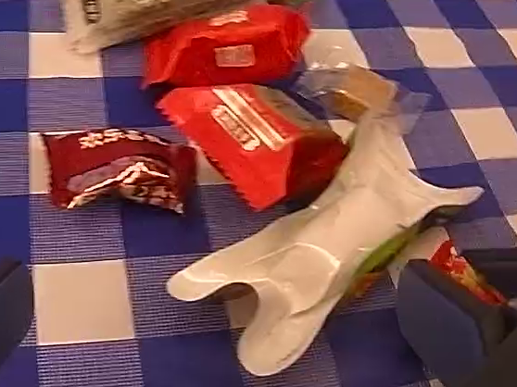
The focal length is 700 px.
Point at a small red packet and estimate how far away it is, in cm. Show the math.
Pixel: (274, 152)
Opposite edges: (215, 87), (316, 193)
Span in pixels = √((316 - 215)² + (193 - 87)²) = 146 px
Physical span ≈ 4.6 cm
Depth = focal length × physical span / span in pixels = 700 × 4.6 / 146 = 22.1 cm
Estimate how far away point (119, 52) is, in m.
0.28
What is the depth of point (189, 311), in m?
0.20
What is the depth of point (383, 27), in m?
0.32
